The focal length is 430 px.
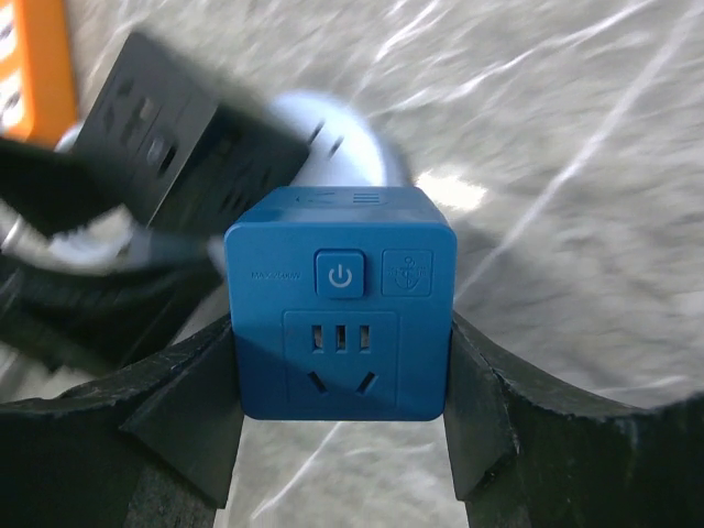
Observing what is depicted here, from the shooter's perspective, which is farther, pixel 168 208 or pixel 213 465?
pixel 168 208

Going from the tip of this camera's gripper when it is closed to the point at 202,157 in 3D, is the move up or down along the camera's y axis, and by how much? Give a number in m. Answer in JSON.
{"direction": "up", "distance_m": 0.056}

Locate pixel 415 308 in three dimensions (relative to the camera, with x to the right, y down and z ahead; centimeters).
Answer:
(1.4, 1.2, 11.3)

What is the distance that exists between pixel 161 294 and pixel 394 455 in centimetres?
13.5

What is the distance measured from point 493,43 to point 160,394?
0.634ft

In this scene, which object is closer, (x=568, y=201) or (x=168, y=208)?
(x=168, y=208)

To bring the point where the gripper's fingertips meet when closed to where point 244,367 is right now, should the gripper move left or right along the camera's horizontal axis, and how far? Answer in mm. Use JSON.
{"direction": "left", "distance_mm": 26}

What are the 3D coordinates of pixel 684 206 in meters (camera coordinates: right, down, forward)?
(0.124, -0.021, 0.164)

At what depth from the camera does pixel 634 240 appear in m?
0.17

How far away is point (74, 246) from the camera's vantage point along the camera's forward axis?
282 mm

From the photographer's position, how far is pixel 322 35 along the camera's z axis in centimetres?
22.9

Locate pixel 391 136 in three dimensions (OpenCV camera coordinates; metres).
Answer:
(0.015, -0.061, 0.213)

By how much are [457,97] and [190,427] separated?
17.5 centimetres

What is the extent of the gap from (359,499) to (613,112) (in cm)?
21.2

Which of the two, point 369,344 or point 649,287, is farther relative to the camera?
point 649,287

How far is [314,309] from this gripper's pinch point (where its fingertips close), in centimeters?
3.7

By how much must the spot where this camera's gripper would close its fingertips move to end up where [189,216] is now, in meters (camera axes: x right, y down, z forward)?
(-0.062, -0.036, 0.021)

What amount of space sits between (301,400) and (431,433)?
104mm

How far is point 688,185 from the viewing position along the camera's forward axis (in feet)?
0.54

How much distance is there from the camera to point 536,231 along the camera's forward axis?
0.18m

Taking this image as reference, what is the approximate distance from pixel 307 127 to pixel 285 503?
0.20 m

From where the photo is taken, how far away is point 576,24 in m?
0.18

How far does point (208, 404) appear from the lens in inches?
4.10

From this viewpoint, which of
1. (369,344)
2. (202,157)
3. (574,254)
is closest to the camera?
(369,344)

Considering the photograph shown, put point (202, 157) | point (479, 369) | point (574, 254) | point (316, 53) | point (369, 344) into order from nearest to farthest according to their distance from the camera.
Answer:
1. point (479, 369)
2. point (369, 344)
3. point (202, 157)
4. point (574, 254)
5. point (316, 53)

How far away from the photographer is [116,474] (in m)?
0.07

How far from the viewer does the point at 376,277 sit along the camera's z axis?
11.1 cm
